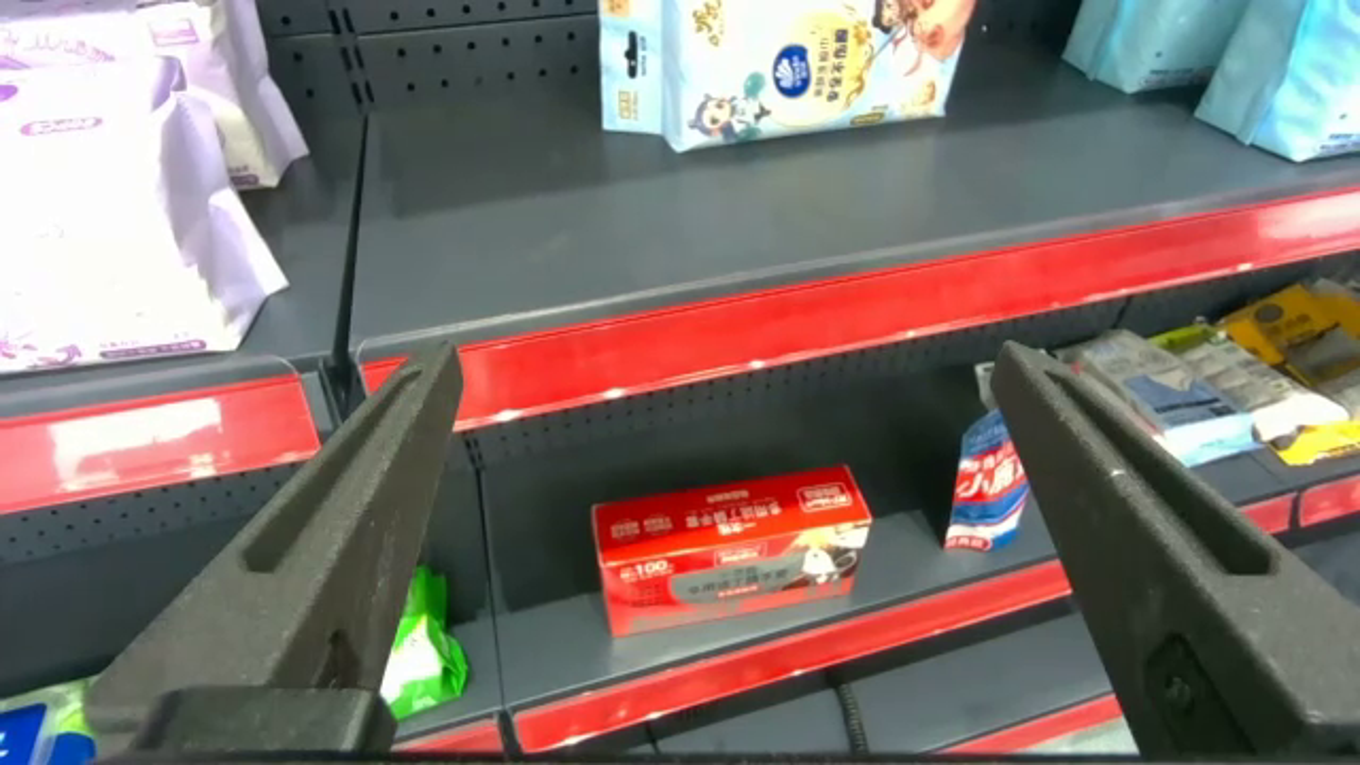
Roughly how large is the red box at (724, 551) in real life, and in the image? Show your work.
Actual span ≈ 23.8 cm
Edge pixels: (602, 571), (868, 528)
Span in the image = √((868 − 602)² + (571 − 528)²) = 269 px
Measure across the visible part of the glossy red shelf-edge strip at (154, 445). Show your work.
Actual span ≈ 4.2 cm
Edge pixels: (148, 399), (161, 485)
Span in the image = √((161 − 148)² + (485 − 399)²) = 87 px
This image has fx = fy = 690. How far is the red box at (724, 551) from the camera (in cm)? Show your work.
Depth = focal length × actual span ÷ span in the image = 690 × 23.8 ÷ 269 = 61.0 cm
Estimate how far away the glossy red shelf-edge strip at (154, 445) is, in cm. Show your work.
Depth = focal length × actual span ÷ span in the image = 690 × 4.2 ÷ 87 = 33.3 cm
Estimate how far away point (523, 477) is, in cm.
82.6
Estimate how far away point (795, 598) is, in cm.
66.8
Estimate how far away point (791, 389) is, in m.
0.897
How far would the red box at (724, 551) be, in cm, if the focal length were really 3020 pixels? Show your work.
Depth = focal length × actual span ÷ span in the image = 3020 × 23.8 ÷ 269 = 267.2 cm
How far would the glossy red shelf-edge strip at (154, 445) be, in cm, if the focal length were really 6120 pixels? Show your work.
Depth = focal length × actual span ÷ span in the image = 6120 × 4.2 ÷ 87 = 295.4 cm
